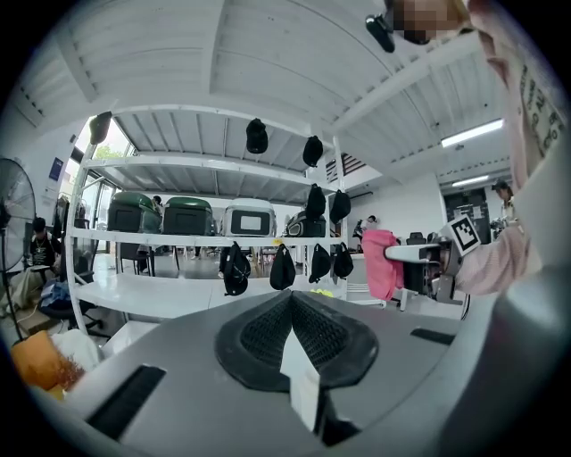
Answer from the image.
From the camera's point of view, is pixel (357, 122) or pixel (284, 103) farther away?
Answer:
pixel (357, 122)
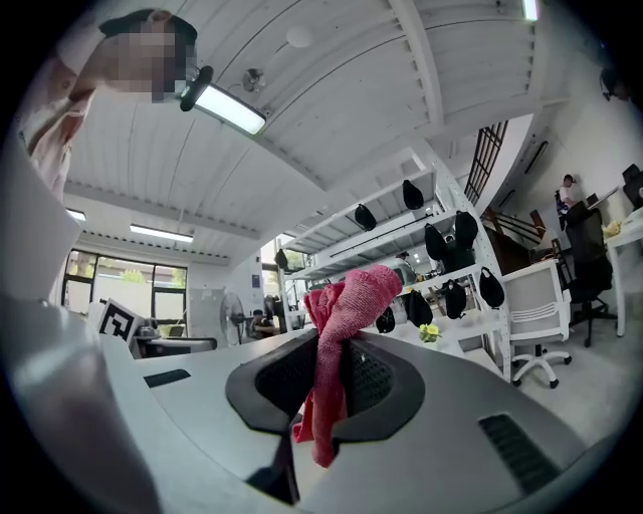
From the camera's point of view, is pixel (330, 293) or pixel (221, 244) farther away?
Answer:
pixel (221, 244)
